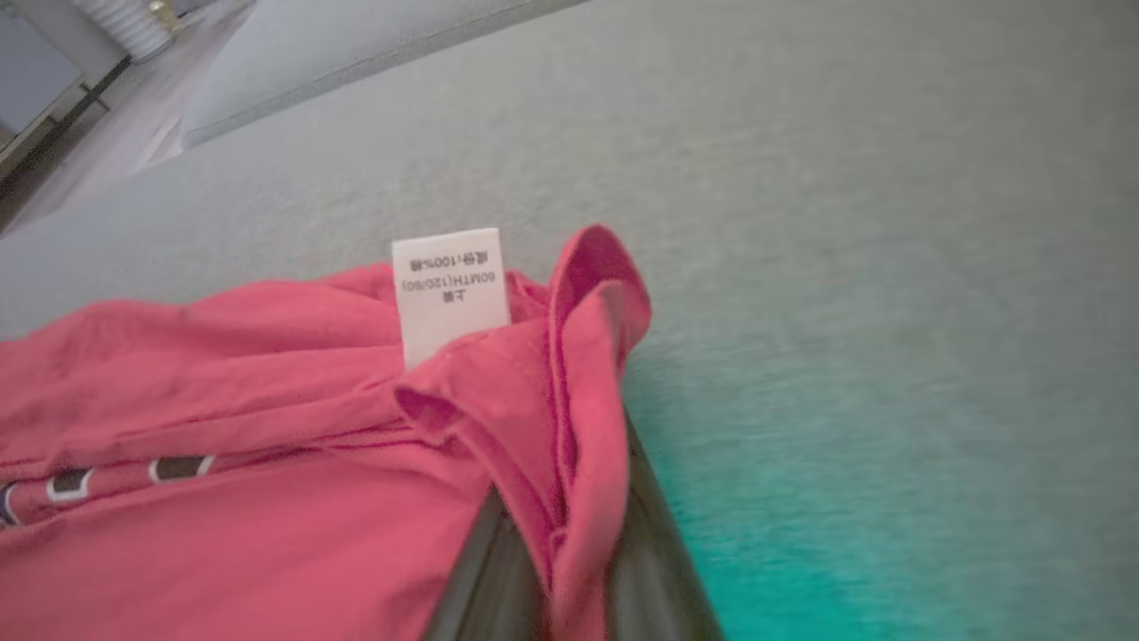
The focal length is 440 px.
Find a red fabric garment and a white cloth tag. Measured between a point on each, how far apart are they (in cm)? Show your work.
Red fabric garment: at (222, 499), depth ≈ 12.0 cm
White cloth tag: at (451, 295), depth ≈ 10.6 cm
Difference across the image ≈ 8.8 cm
Depth difference = 12.0 - 10.6 = 1.4 cm
Distance = √(difference across the image² + depth difference²) = √(8.8² + 1.4²) = 8.9 cm
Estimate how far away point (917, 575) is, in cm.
8.8
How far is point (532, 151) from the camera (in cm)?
18.1
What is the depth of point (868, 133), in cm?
14.6
